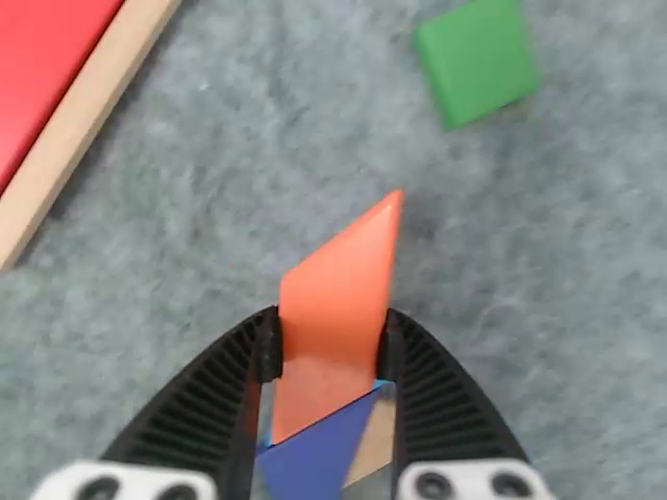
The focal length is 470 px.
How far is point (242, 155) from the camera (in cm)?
15.4
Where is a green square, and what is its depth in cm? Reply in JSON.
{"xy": [478, 61], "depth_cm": 16.0}
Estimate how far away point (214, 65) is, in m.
0.149
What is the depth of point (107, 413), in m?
0.157
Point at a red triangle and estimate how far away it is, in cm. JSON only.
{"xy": [42, 53], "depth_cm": 13.0}
